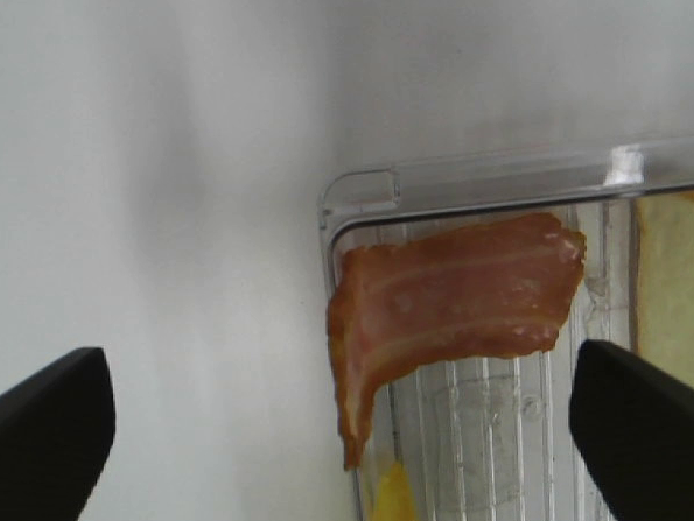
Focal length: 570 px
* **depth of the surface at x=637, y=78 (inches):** 7.4
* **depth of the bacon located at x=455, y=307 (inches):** 7.8
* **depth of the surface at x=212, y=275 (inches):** 7.8
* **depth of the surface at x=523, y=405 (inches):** 8.5
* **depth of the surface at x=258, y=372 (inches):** 8.1
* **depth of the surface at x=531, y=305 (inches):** 7.8
